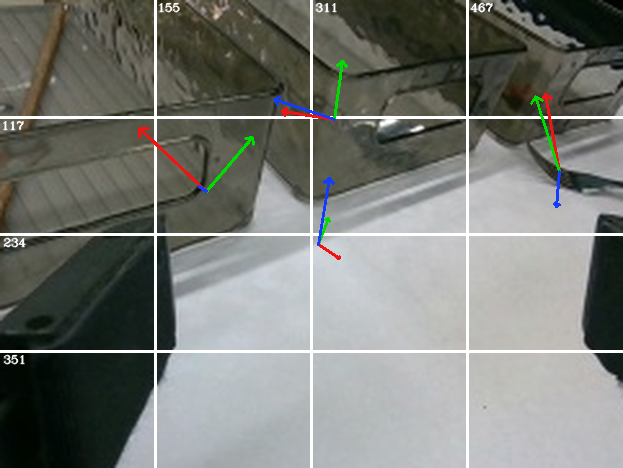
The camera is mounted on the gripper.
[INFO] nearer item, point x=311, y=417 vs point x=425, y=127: point x=311, y=417
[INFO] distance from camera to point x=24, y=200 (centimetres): 25.3
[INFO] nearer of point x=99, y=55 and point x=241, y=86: point x=241, y=86
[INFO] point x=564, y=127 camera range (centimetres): 41.8
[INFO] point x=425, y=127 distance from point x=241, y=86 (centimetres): 13.1
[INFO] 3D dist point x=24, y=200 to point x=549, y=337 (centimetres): 24.8
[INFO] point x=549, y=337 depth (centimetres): 26.2
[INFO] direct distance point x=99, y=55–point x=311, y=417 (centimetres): 26.8
